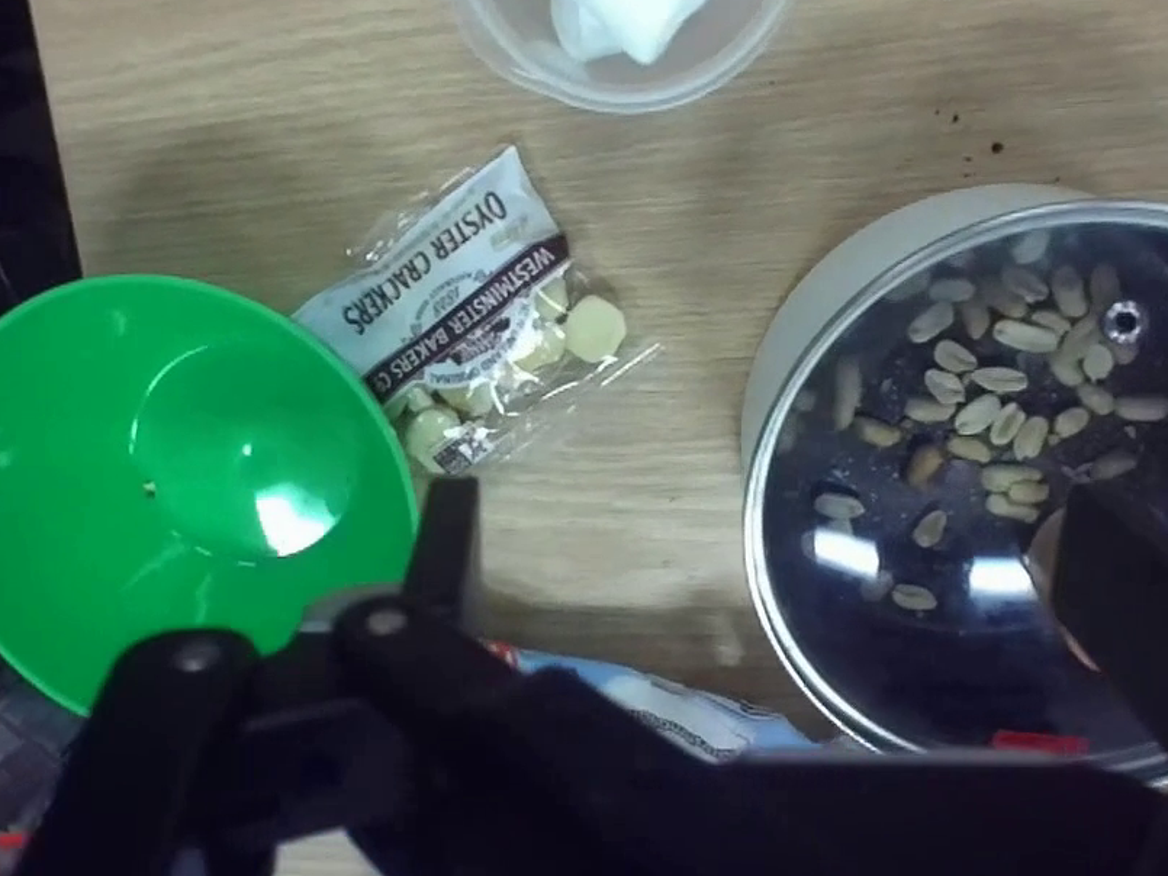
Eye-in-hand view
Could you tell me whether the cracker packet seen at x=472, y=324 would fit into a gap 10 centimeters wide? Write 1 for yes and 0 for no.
1
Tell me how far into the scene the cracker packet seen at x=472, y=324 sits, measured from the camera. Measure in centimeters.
35 centimeters
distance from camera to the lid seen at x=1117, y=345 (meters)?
0.34 meters
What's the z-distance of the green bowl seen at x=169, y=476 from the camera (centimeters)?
39 centimeters
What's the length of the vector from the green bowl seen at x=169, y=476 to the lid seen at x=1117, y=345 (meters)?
0.33 meters
